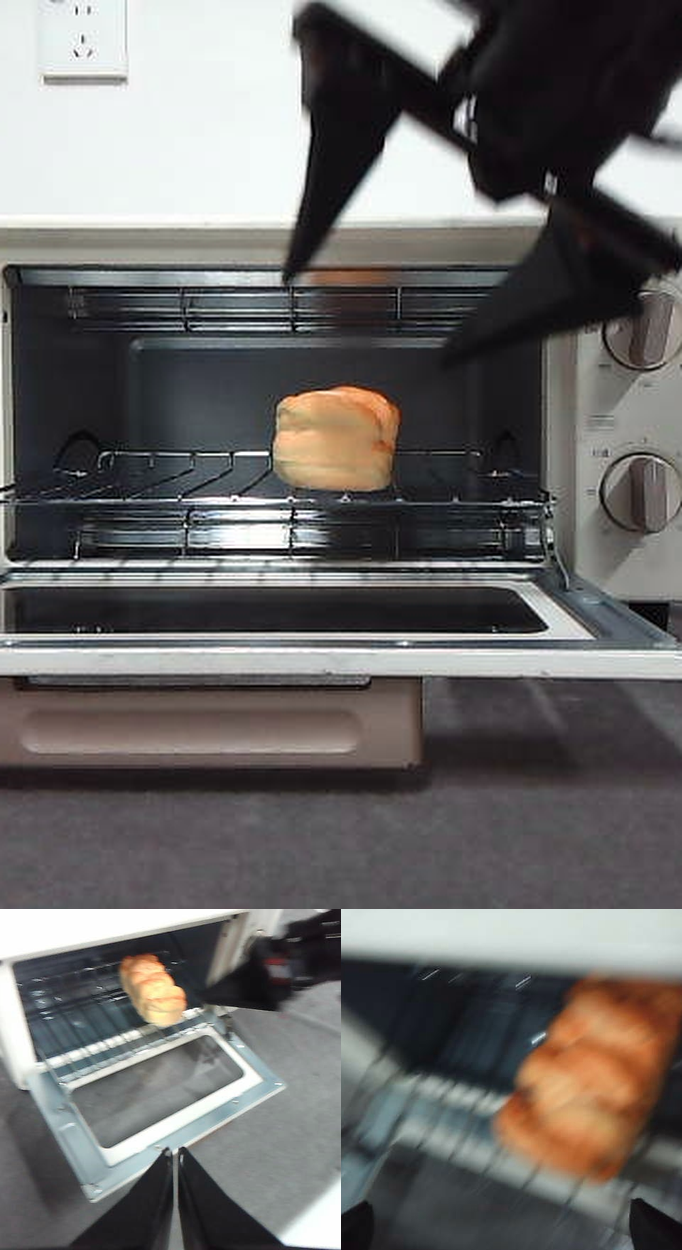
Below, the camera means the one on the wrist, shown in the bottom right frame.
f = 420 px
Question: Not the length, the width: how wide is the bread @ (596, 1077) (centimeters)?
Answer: 5.3 cm

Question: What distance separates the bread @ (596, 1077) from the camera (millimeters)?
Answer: 162 mm

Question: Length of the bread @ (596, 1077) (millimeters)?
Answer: 85 mm

